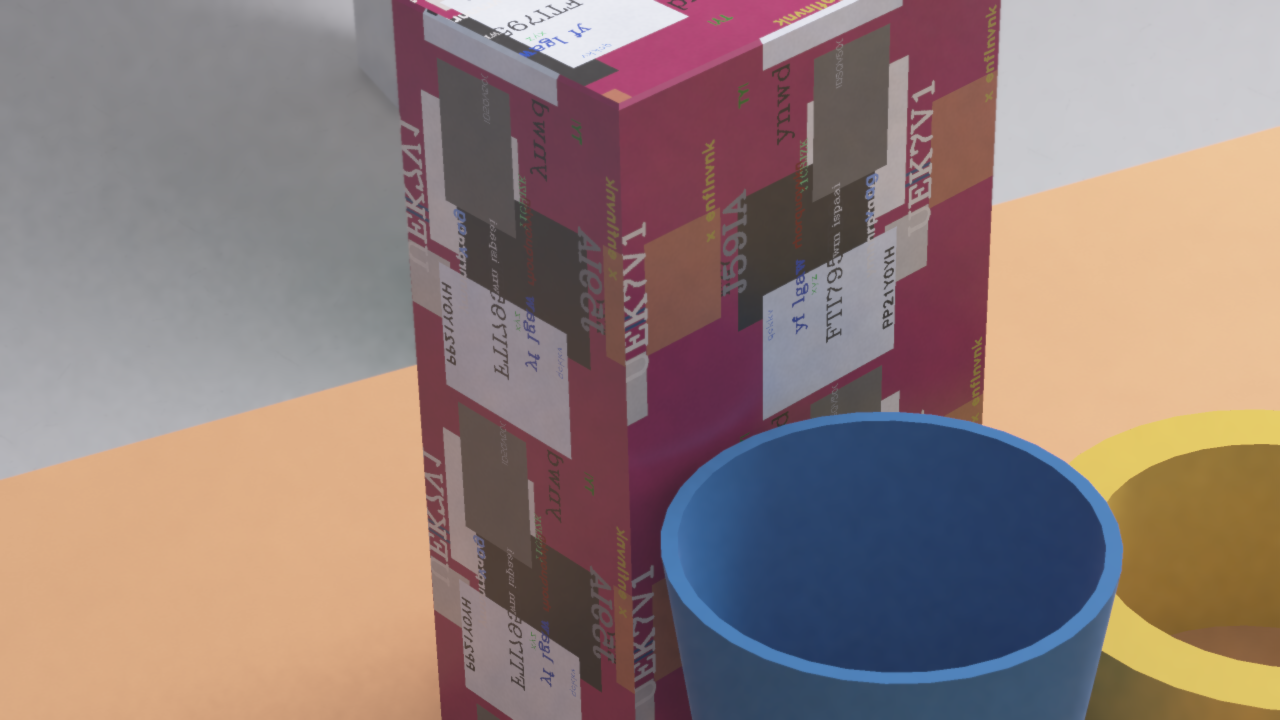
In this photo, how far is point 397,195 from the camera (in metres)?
2.239

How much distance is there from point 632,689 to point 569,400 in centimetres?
6.1

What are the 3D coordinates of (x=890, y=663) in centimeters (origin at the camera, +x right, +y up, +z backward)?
(4.9, -5.9, -62.9)

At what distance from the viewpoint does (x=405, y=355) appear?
2065mm

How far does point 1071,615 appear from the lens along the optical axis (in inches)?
23.32

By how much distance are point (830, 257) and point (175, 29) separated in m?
1.914

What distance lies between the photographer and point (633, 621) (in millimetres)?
604

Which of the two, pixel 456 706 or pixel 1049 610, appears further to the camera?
pixel 456 706

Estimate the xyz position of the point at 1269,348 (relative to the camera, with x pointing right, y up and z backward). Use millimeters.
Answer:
(156, 3, -795)

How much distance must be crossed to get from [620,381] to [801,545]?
6.0 centimetres

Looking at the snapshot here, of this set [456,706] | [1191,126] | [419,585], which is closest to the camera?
[456,706]

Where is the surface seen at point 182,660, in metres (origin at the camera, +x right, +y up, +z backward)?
(-0.100, -0.065, -0.699)

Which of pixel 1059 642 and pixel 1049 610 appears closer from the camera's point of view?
pixel 1059 642

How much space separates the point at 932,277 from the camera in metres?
0.628

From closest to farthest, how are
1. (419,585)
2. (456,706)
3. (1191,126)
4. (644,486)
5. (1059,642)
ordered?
(1059,642), (644,486), (456,706), (419,585), (1191,126)

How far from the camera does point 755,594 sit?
24.09 inches

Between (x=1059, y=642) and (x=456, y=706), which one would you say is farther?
(x=456, y=706)

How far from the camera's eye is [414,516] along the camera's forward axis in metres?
0.742

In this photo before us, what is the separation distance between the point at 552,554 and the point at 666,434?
4.2cm

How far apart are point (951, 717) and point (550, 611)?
10.6cm

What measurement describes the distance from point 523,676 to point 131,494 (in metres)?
0.149

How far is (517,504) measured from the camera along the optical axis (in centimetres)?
61.9

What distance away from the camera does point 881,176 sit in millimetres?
604
